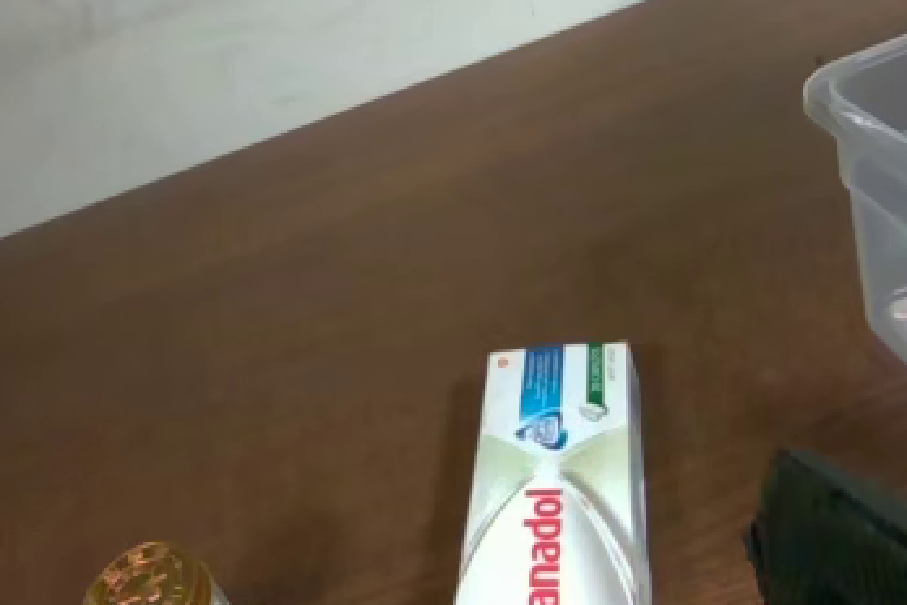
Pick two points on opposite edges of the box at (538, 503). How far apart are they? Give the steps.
Actual span: about 5.2 cm
Opposite edges: (470, 503), (642, 503)
Apparent span = 642 - 470 = 172 px
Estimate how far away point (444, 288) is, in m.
0.409
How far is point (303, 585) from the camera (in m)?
0.294
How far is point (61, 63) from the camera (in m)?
0.598
